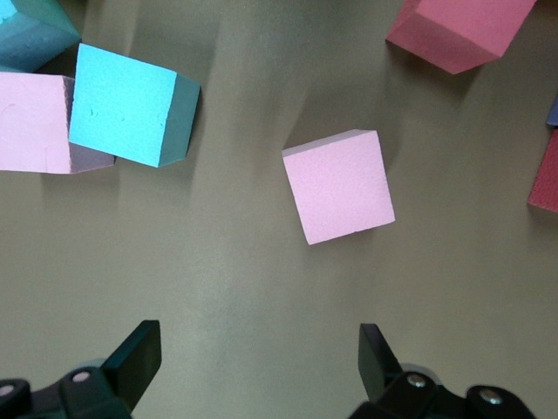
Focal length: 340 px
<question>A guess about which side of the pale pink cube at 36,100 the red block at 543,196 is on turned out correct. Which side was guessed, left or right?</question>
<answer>right</answer>
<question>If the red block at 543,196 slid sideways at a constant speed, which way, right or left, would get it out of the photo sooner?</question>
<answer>right</answer>
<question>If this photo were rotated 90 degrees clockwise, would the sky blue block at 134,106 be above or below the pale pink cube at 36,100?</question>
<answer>below</answer>
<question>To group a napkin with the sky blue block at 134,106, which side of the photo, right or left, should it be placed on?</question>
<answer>left</answer>
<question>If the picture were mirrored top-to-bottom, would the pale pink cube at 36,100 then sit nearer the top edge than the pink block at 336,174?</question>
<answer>no</answer>
